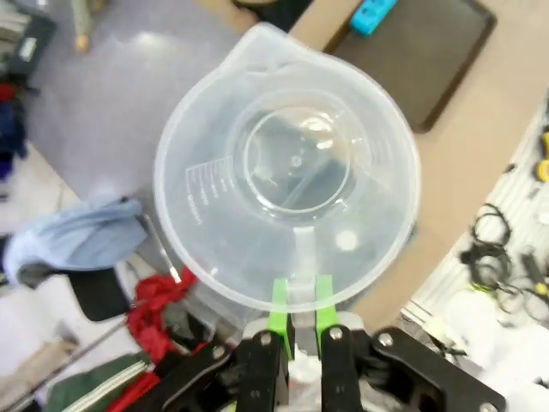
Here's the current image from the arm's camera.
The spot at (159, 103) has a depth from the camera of 1.7 m.
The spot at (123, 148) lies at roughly 1.8 m from the camera.
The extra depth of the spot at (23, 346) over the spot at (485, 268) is 1.7 m.
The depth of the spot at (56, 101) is 1.8 m.
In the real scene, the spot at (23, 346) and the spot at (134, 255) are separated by 2.4 m, point to point.
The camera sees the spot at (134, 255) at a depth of 1.9 m.
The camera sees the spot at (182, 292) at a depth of 1.7 m.
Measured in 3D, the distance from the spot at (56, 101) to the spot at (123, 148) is 0.8 m.
